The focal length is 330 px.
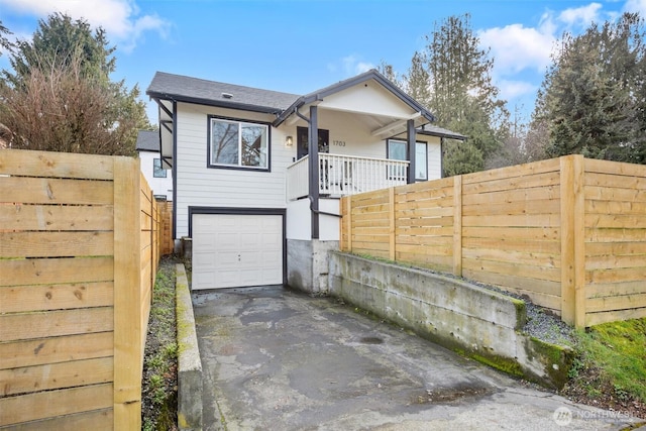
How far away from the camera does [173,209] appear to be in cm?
859

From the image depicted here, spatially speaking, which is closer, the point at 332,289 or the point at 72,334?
the point at 72,334

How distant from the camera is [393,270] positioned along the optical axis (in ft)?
18.9

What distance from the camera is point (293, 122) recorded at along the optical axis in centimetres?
930

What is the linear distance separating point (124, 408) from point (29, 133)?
535cm

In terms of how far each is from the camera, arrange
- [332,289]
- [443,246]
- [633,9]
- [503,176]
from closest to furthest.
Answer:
[503,176], [443,246], [332,289], [633,9]

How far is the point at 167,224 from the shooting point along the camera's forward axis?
930cm

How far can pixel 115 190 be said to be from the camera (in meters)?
2.01

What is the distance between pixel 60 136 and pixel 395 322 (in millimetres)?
6348

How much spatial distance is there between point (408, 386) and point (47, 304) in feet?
10.4

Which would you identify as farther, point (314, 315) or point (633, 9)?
point (633, 9)

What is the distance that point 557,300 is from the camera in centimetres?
363

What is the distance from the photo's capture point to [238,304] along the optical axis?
732cm

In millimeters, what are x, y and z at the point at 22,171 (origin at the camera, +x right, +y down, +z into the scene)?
(-1669, -247, 1833)

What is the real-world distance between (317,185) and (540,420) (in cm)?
627

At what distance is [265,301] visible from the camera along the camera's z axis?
25.0 feet

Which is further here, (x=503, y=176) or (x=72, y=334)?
(x=503, y=176)

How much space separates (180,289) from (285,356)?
2.26 m

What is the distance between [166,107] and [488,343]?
8.97 m

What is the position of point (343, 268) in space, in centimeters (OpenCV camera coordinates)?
(47, 122, 752)

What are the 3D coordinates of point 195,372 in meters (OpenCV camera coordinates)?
(-0.94, 1.16, 2.43)

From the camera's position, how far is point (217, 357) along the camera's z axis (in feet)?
14.0

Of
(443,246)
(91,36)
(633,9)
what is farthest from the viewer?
(91,36)
